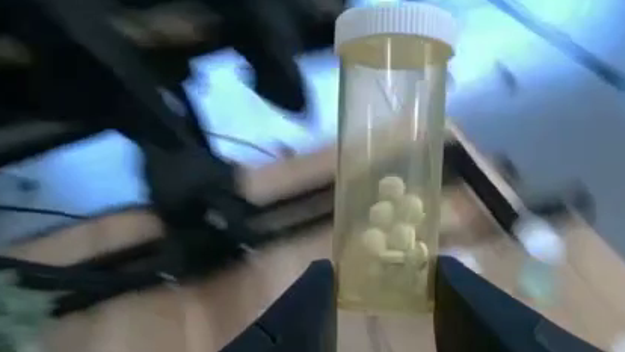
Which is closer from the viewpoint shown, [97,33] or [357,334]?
[97,33]

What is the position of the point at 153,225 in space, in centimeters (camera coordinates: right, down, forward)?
(-23.5, 7.4, 73.3)

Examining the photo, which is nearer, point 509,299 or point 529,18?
point 509,299

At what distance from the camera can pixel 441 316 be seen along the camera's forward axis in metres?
0.090

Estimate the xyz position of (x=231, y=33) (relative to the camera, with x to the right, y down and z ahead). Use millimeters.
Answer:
(-33, -58, 204)

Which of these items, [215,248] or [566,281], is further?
[215,248]

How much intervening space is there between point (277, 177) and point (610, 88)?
2.029 m

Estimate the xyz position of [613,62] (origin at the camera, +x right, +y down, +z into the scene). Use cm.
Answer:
(145.8, -54.8, 229.5)

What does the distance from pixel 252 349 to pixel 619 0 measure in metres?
3.354

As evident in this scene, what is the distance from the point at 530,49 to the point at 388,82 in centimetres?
275.4

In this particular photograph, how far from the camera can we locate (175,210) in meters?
0.612

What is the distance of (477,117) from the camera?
219.3 cm

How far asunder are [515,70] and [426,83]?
2.568 meters

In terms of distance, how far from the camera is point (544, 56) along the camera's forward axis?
8.049ft

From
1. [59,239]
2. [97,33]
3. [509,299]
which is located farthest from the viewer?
[59,239]

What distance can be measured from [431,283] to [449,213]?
558mm

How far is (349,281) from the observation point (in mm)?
102

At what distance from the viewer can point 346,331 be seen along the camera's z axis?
1.767 ft

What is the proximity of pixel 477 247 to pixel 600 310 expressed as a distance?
0.237 m

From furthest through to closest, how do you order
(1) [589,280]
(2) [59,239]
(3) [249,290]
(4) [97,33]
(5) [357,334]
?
(2) [59,239], (3) [249,290], (5) [357,334], (1) [589,280], (4) [97,33]

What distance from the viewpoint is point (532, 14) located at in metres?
2.807

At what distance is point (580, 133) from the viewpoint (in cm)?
197.6

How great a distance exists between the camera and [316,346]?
69 mm
